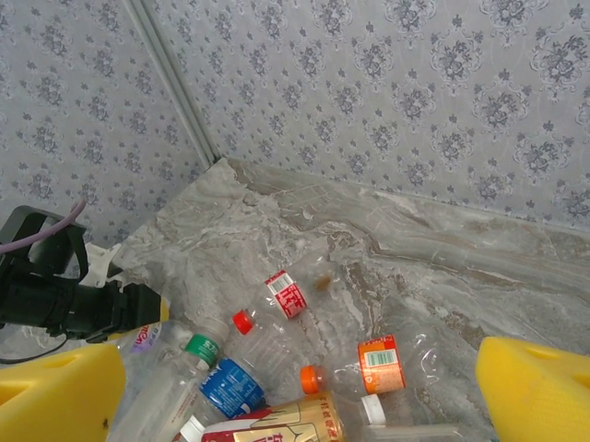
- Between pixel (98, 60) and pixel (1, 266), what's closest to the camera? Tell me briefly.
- Of pixel (98, 60) and pixel (1, 266), nearest the camera position is pixel (1, 266).
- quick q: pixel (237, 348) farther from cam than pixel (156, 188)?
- No
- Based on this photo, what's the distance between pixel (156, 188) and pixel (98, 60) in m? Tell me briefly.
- Measured point to point, pixel (156, 188) and pixel (98, 60) are 0.29 m apart.
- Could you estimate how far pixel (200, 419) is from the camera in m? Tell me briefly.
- The estimated depth of pixel (200, 419) from the camera is 0.39 m.
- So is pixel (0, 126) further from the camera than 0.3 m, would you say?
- Yes
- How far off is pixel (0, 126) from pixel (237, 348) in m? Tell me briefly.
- The distance from pixel (237, 348) to pixel (0, 126) is 0.54 m.
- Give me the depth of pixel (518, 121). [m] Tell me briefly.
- In camera coordinates, pixel (518, 121) has a depth of 0.46 m.
